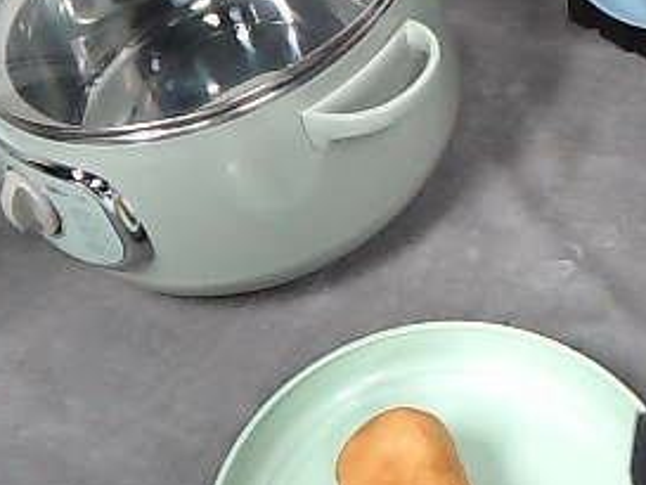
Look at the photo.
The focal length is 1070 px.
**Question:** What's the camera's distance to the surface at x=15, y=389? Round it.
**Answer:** approx. 0.57 metres

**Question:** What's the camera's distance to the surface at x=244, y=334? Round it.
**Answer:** approx. 0.55 metres

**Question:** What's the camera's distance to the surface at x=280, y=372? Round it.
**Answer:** approx. 0.53 metres

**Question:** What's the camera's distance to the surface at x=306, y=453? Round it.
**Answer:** approx. 0.49 metres

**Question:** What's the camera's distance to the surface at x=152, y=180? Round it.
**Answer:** approx. 0.48 metres

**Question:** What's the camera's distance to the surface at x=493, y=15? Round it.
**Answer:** approx. 0.66 metres

